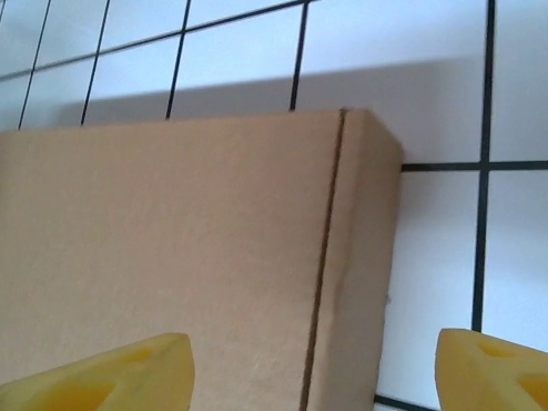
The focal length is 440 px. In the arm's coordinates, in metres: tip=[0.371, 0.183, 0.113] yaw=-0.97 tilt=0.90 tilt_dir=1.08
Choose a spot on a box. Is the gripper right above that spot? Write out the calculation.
Box: at (235, 232)
Where the gripper would land: (439, 341)
Gap right in the image ≈ -0.062 m
Gap up in the image ≈ 0.044 m
Image right, in the arm's axes = (cos(yaw), sin(yaw)) = (cos(-0.97), sin(-0.97)) = (0.565, -0.825)
Image up, in the arm's axes = (-sin(yaw), cos(yaw)) = (0.825, 0.565)
Move = gap right · image right + gap up · image up = -0.062 · (0.565, -0.825) + 0.044 · (0.825, 0.565) = (0.001, 0.076) m
New position = tip + move = (0.371, 0.183) + (0.001, 0.076) = (0.372, 0.259) m
Distance to move = √(0.001² + 0.076²) = 0.076 m
Lined up (within 0.02 m)? 0.076 ≥ 0.02, so no
